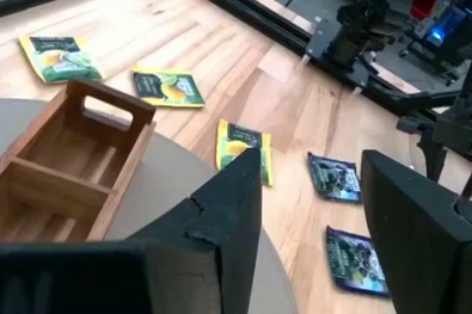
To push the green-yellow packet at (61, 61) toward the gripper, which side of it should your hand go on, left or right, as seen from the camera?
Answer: left
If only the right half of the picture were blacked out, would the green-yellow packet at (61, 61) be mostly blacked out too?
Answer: no
